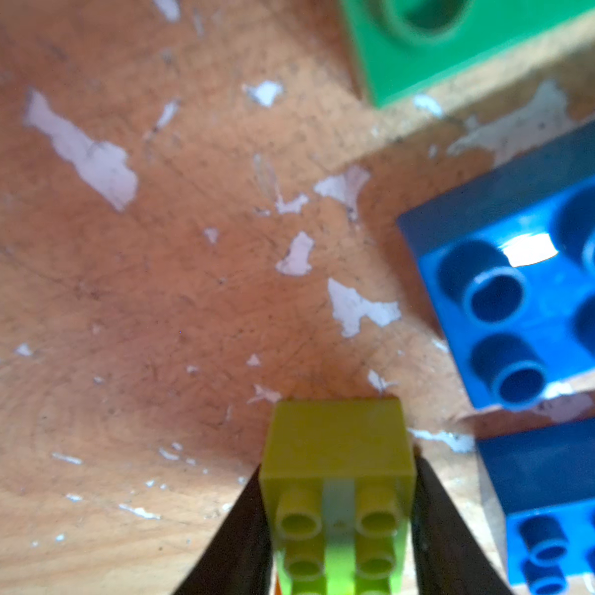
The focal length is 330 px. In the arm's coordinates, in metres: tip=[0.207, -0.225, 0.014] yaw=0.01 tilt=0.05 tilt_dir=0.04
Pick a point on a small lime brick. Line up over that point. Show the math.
Small lime brick: at (335, 443)
Spot straight below the gripper: (342, 477)
Error right in the image ~ -0.002 m
Error up in the image ~ 0.025 m
Image right, in the arm's axes = (cos(yaw), sin(yaw)) = (cos(0.01), sin(0.01)) = (1.000, 0.010)
Image up, in the arm's axes = (-sin(yaw), cos(yaw)) = (-0.010, 1.000)
Move = error right * image right + error up * image up = -0.002 * (1.000, 0.010) + 0.025 * (-0.010, 1.000) = (-0.002, 0.025) m
Target = tip + move = (0.207, -0.225) + (-0.002, 0.025) = (0.205, -0.200) m
Length of the move = sqrt((-0.002)**2 + 0.025**2) = 0.025 m
Already lined up (within 0.02 m)? 0.025 >= 0.02, so no
